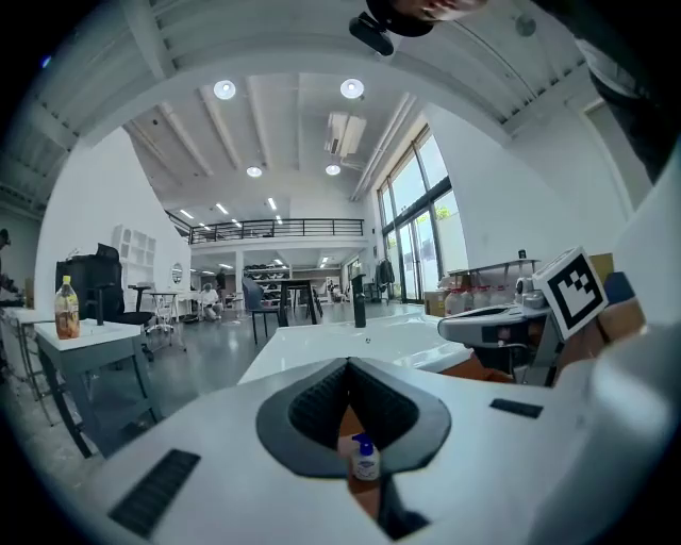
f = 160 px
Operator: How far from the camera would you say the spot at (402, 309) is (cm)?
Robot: 374.9 cm
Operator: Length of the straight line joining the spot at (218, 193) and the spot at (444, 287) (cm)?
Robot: 914.2 cm
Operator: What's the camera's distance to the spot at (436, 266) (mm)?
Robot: 3391 mm
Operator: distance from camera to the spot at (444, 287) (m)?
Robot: 2.386 m
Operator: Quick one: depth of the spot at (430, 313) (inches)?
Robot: 92.6 in
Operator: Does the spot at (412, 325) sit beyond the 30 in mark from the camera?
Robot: no
